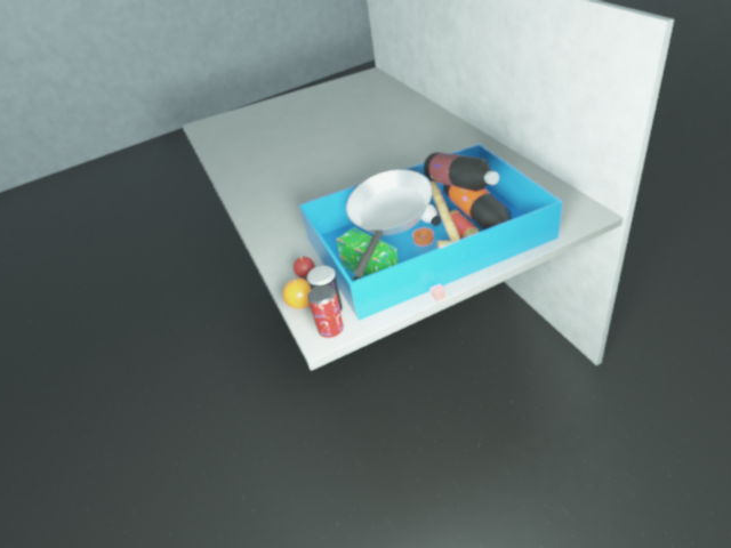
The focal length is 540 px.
Seen from the camera, which is farther off, the pan at column 387, row 207 or the can at column 326, row 311?
=> the pan
Estimate the distance between the camera and the bottle at column 459, row 171. A rough figure will do.
=> 5 ft
Of the box at column 358, row 247 and the surface at column 401, row 457, which sits deeper in the scene?
=> the surface at column 401, row 457
is the surface at column 720, row 361 more distant from the lens than the surface at column 482, row 251
Return a boolean.
=> true
Work out how far the surface at column 308, row 296 is from the camera's viewpoint. A rough figure will do.
=> 4 ft
